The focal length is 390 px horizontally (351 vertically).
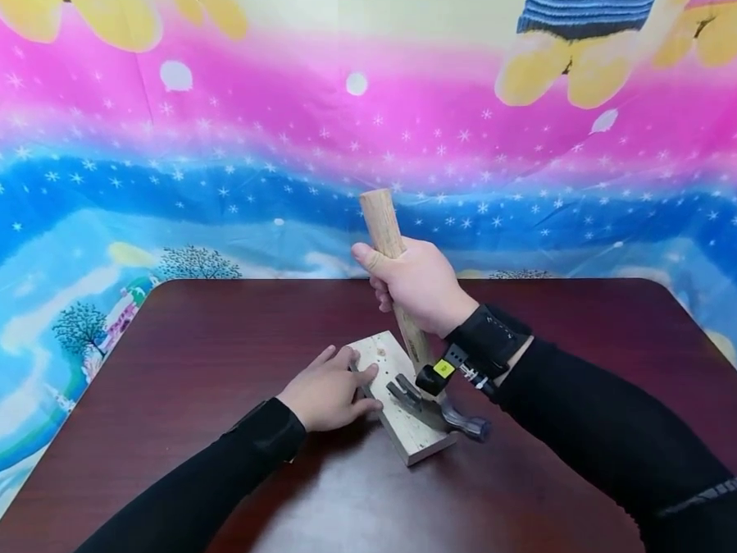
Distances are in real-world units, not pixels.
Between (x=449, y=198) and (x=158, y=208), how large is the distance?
47.0cm

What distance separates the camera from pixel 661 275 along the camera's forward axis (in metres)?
0.763

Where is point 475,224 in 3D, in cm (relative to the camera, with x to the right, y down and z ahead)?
(17.7, -9.6, 63.1)

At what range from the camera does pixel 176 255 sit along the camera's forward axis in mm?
732

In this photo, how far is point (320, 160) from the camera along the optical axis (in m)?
0.564

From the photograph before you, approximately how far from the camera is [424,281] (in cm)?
36.5

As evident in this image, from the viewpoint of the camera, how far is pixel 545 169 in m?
0.602

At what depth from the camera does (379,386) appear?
536mm

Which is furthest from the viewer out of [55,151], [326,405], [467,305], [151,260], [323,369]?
[151,260]

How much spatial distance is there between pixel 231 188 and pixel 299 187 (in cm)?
11.4

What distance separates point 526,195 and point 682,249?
14.17 inches

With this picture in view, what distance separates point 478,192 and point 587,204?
0.633ft

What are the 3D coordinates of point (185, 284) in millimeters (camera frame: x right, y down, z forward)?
(-362, 19, 790)

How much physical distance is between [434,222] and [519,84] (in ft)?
0.772

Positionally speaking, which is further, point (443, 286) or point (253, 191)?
point (253, 191)

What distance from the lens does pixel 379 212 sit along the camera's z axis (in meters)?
0.368

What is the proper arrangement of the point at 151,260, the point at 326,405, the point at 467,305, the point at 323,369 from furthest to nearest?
the point at 151,260 > the point at 323,369 > the point at 326,405 > the point at 467,305

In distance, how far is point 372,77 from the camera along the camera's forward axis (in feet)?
1.585

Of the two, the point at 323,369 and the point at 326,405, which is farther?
the point at 323,369

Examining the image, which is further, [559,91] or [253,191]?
[253,191]

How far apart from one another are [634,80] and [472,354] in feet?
1.581

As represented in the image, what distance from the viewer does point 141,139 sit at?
56.0 centimetres

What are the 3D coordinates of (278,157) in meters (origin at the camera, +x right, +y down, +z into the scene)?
(-0.136, -0.201, 0.601)
